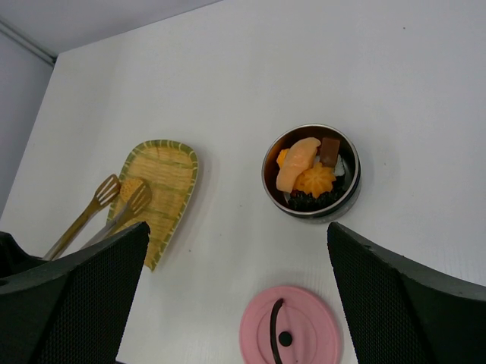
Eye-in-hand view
The arm's lateral step to align the jaws with the lunch box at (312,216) is 8.6 centimeters right.
In this image, the pink lid sits on the gripper's right.
The food is positioned to the gripper's right.
To be level with the pink lid, the gripper must still advance 1.5 centimeters.
